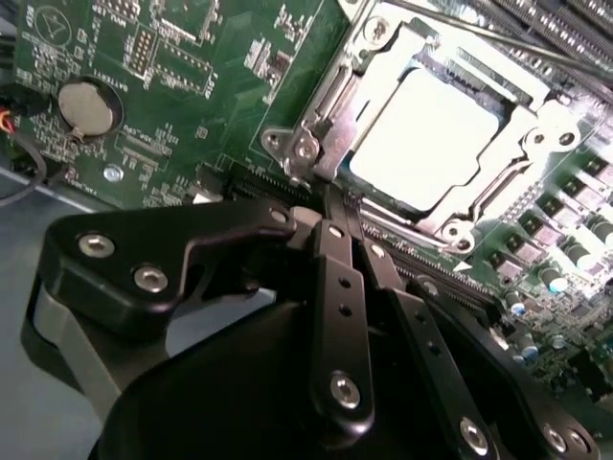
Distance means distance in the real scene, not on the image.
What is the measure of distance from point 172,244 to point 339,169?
0.082 meters

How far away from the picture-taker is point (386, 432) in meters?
0.067

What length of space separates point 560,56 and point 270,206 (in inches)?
4.24

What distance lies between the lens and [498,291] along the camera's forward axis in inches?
7.09

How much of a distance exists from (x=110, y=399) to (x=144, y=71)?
0.116m

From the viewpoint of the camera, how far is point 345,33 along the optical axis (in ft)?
0.411

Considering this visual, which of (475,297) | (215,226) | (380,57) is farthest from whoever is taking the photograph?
(475,297)

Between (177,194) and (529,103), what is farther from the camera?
(177,194)

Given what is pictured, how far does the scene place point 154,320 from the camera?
67 mm

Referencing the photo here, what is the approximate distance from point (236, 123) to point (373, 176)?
5.6cm

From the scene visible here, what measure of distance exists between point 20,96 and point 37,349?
0.102 metres

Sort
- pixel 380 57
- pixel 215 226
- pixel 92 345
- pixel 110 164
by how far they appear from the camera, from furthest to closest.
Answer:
pixel 110 164 → pixel 380 57 → pixel 215 226 → pixel 92 345

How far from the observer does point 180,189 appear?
0.528ft

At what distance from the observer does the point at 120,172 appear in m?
0.157

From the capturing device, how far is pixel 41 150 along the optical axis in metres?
0.155

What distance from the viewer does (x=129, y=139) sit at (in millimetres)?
150

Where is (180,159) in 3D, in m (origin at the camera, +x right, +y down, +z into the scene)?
(-0.051, -0.028, 0.154)

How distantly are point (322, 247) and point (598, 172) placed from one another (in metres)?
0.113

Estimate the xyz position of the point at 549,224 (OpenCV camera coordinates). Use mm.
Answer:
(101, -1, 155)

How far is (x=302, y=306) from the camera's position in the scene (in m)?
0.090

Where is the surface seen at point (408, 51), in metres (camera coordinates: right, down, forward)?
(0.033, -0.057, 0.121)

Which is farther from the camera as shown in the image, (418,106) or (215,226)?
(418,106)
